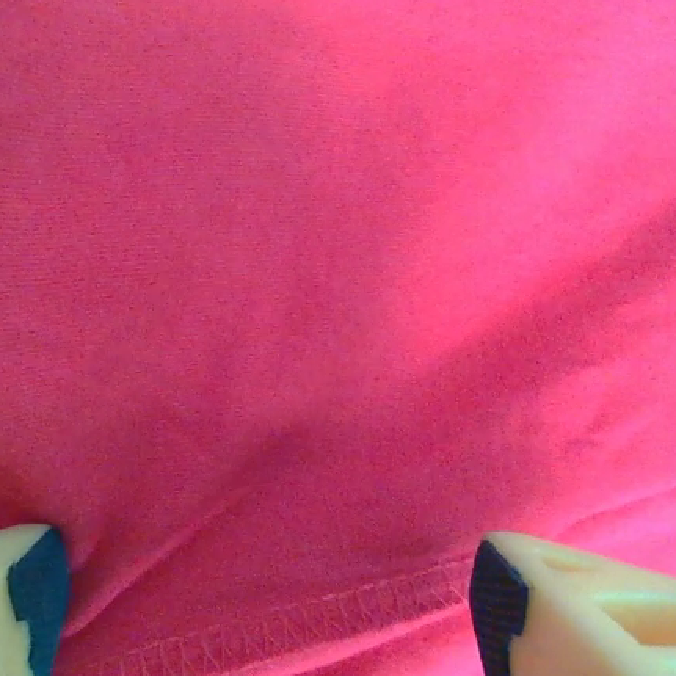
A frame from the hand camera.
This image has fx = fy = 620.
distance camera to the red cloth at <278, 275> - 3.9 inches
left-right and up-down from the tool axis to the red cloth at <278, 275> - Right by 0.1 inches and up by 1.5 inches
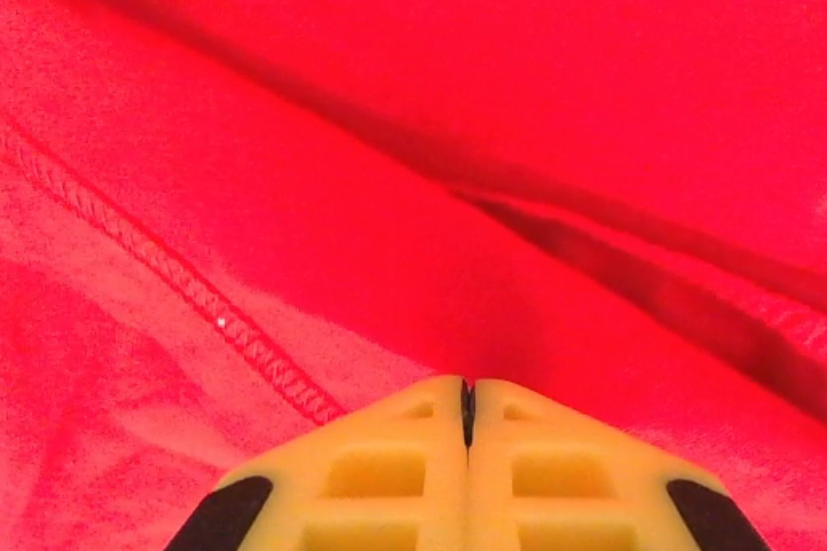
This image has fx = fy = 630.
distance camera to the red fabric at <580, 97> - 3.8 inches
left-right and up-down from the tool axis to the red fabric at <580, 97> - Right by 0.6 inches and up by 1.6 inches
